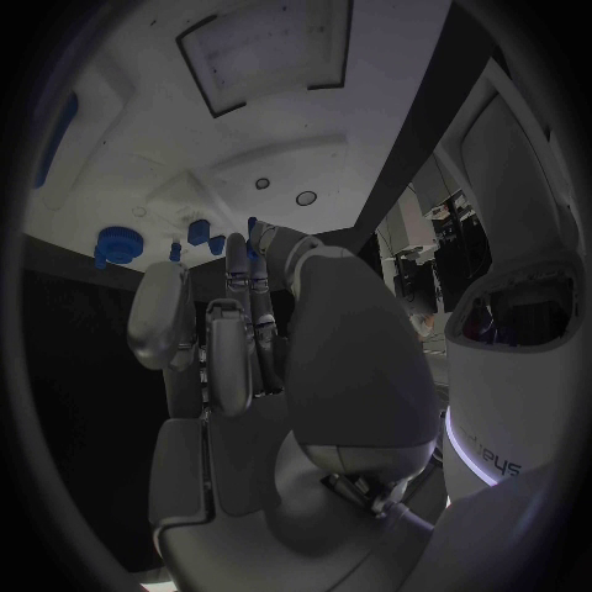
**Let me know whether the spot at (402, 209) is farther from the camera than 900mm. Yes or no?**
Yes.

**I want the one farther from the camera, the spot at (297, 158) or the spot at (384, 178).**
The spot at (384, 178).

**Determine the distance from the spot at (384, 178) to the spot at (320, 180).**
83mm.

